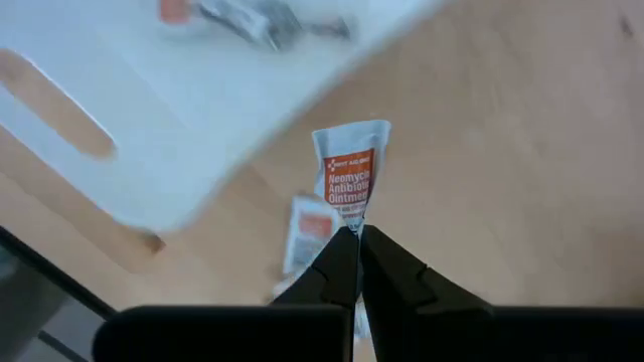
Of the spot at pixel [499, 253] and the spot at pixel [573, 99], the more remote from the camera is the spot at pixel [499, 253].
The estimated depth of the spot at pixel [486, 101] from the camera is 178 mm.
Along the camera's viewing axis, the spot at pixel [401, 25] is 164 mm out.
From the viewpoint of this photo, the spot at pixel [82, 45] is 175 mm away.
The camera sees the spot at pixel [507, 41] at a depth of 164 mm.
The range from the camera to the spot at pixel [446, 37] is 165 mm.
